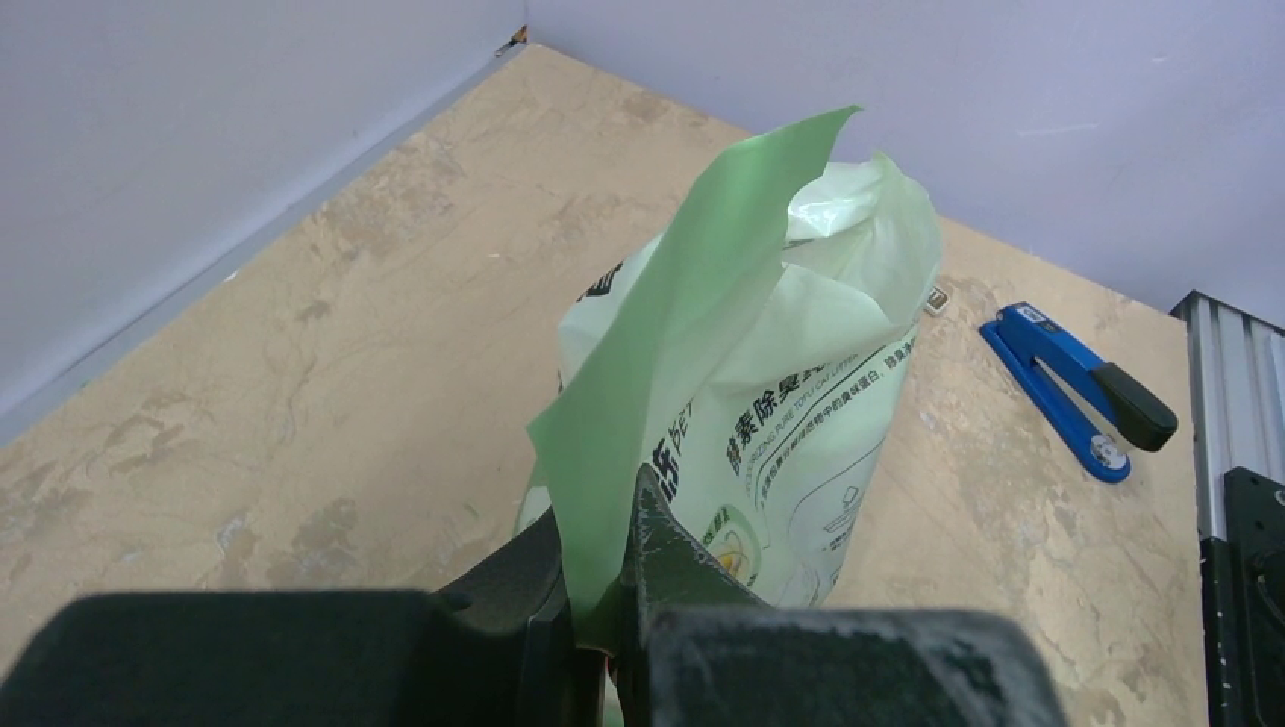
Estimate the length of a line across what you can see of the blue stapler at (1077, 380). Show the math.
Actual size: about 13.2 cm
Opposite edges: (1013, 304), (1131, 443)
Size in pixels = sqrt((1131 - 1013)^2 + (443 - 304)^2) = 182 px
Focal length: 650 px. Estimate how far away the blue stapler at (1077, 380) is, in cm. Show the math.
Distance = focal length * actual size / size in pixels = 650 * 13.2 / 182 = 47.1 cm
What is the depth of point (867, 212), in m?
0.23
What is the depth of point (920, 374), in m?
0.51
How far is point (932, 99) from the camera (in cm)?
59.2
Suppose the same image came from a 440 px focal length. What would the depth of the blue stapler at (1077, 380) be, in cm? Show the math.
Distance = focal length * actual size / size in pixels = 440 * 13.2 / 182 = 31.9 cm
